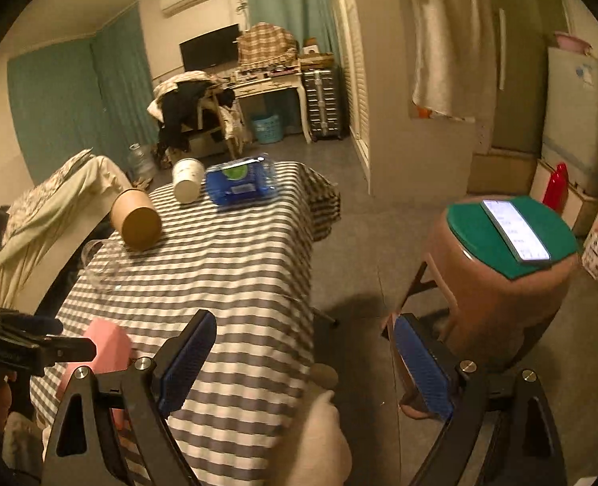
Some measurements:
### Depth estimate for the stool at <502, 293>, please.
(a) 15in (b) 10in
b

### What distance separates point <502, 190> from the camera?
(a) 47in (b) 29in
a

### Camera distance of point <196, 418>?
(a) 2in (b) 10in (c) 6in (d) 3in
c

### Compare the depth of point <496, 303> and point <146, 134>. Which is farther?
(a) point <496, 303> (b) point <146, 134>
b

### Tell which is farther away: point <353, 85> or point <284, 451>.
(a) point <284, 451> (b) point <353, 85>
b

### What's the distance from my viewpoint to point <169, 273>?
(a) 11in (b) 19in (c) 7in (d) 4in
a

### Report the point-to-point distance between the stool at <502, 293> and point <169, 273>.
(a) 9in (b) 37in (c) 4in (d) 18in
d

